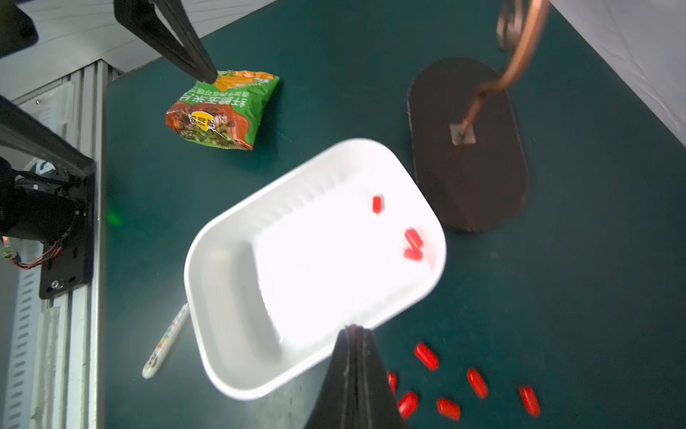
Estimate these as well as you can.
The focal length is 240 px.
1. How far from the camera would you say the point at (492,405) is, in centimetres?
Around 23.2 centimetres.
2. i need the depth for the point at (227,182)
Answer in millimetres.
Around 356 millimetres.
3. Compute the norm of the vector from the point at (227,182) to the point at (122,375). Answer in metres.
Around 0.255 metres.
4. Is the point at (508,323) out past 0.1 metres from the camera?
Yes.
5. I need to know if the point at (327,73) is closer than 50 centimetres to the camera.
Yes.
